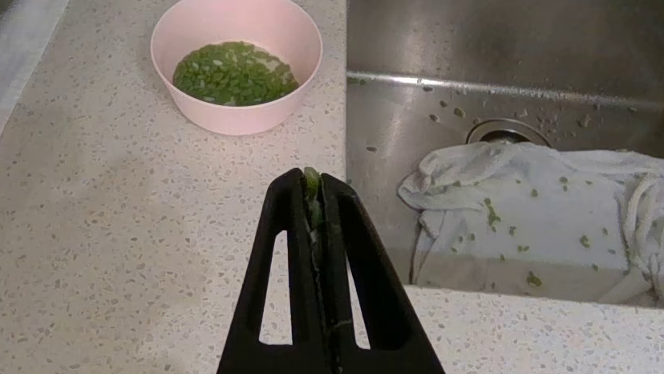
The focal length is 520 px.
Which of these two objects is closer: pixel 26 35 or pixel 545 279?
pixel 26 35

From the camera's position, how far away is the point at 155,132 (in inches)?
13.95

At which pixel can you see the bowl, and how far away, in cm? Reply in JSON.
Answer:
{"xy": [228, 119], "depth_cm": 33.6}

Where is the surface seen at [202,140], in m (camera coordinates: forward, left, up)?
(0.355, 0.091, 0.032)

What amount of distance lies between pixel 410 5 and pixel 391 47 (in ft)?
0.19

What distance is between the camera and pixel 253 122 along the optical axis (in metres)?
0.34

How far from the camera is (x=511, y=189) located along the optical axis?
594mm

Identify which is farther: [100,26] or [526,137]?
[526,137]

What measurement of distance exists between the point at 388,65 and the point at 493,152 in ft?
0.55

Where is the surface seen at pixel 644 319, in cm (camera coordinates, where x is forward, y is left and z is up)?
(31.8, -17.8, -7.7)

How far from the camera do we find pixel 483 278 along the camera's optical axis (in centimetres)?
53.8

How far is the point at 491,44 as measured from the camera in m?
0.64

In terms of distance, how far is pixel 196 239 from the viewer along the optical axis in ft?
1.03

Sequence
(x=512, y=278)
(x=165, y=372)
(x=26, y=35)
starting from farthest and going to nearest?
(x=512, y=278) → (x=26, y=35) → (x=165, y=372)

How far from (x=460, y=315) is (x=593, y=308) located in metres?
0.08

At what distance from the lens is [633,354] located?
0.31 m

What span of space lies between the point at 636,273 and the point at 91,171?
53.6cm

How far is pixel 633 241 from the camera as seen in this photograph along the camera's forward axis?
58.1cm
